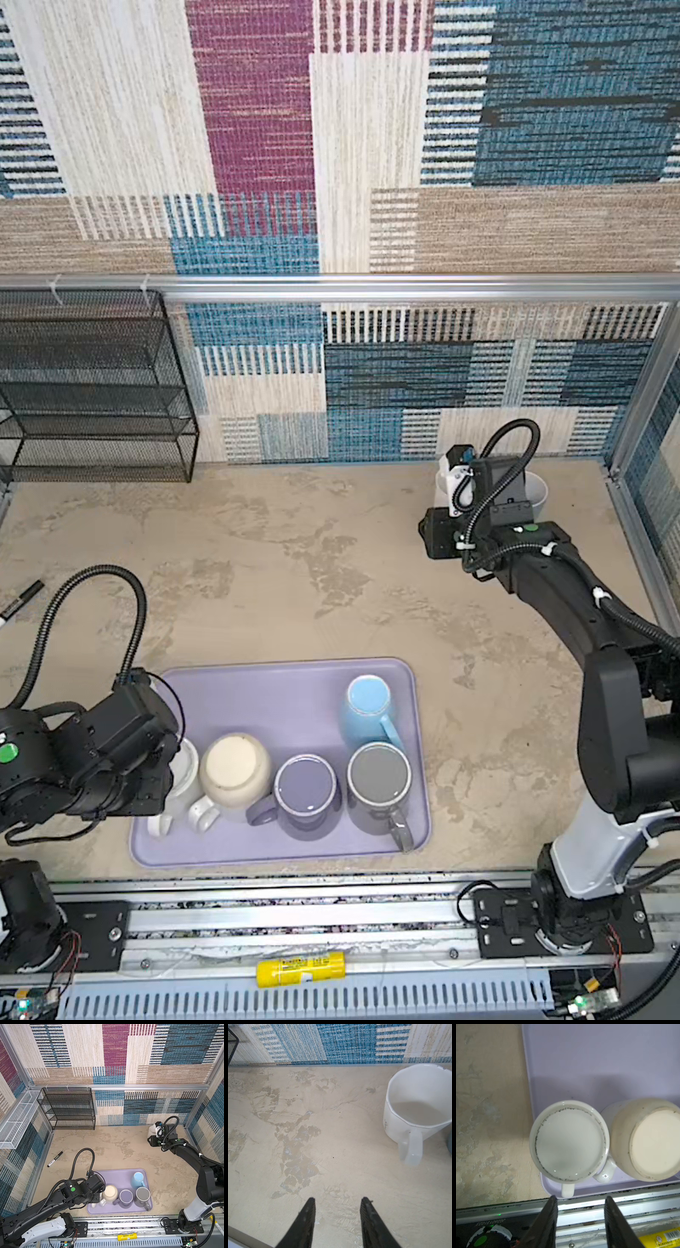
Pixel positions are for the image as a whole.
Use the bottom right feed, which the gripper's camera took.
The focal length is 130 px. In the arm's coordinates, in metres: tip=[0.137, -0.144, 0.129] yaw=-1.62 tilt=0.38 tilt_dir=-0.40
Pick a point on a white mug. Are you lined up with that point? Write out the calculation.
White mug: pixel (569, 1140)
Where the gripper would land: (576, 1180)
Offset right in the image ≈ -0.007 m
Offset up in the image ≈ 0.040 m
Image right, in the arm's axes = (cos(yaw), sin(yaw)) = (cos(-1.62), sin(-1.62)) = (-0.049, -0.999)
Image up, in the arm's axes = (-sin(yaw), cos(yaw)) = (0.999, -0.049)
Move = offset right × image right + offset up × image up = -0.007 × (-0.049, -0.999) + 0.040 × (0.999, -0.049) = (0.040, 0.005) m
New position = tip + move = (0.137, -0.144) + (0.040, 0.005) = (0.177, -0.139) m
Length of the move = √(0.040² + 0.005²) = 0.040 m
Lined up (within 0.02 m)? 0.040 ≥ 0.02, so no
